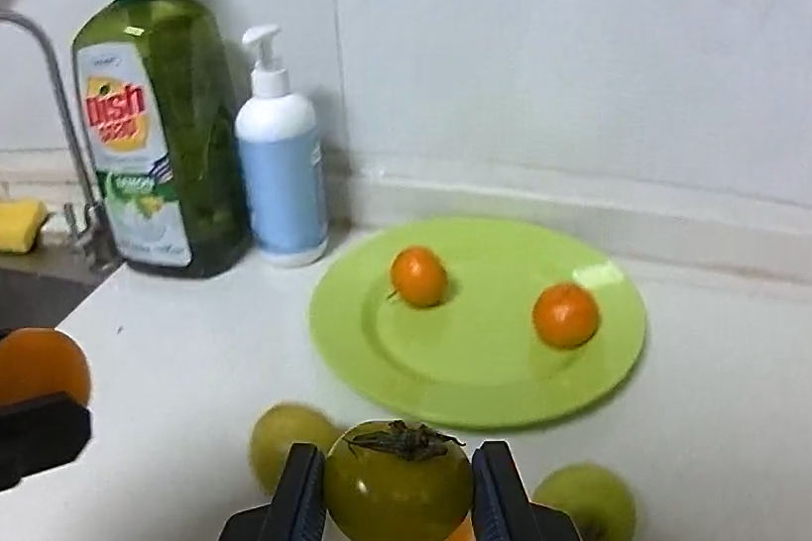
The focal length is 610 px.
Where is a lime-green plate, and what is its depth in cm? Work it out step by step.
Location: (468, 363)
Edges: (309, 317), (645, 331)
Size in pixels = sqrt((645 - 309)**2 + (331 - 317)**2) = 336 px
Physical size ~ 21.9 cm
Depth = focal length * physical size / size in pixels = 610 * 21.9 / 336 = 39.8 cm
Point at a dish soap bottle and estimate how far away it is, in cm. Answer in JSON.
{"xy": [149, 58], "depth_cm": 37.1}
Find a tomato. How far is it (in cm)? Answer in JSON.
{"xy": [397, 483], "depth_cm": 10.8}
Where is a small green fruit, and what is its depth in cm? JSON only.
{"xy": [584, 491], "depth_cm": 24.4}
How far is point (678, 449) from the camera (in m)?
0.313
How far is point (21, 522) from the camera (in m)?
0.282
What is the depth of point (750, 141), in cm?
40.4
